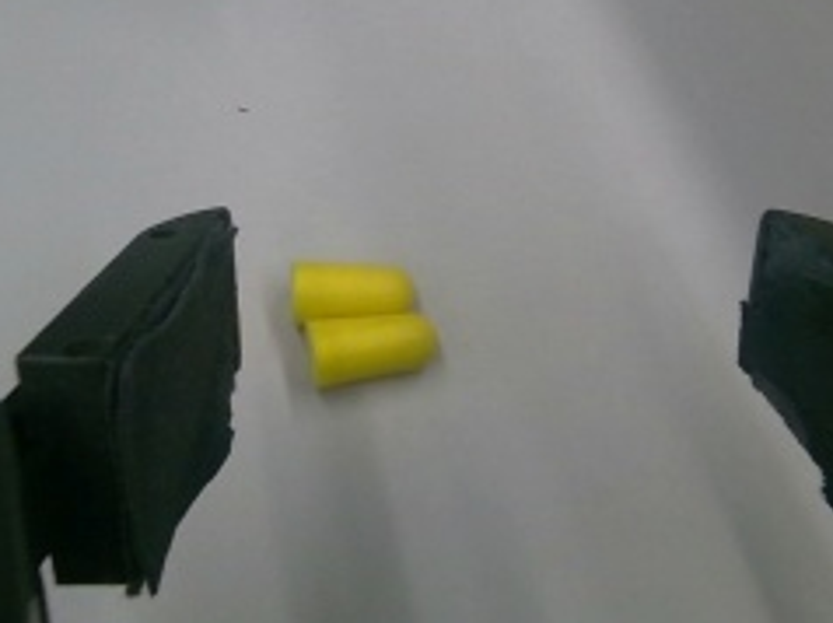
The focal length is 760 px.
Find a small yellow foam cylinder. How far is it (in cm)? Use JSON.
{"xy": [369, 348], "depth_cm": 14.4}
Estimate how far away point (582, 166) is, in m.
0.185
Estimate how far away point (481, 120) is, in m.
0.188
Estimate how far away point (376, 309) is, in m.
0.147
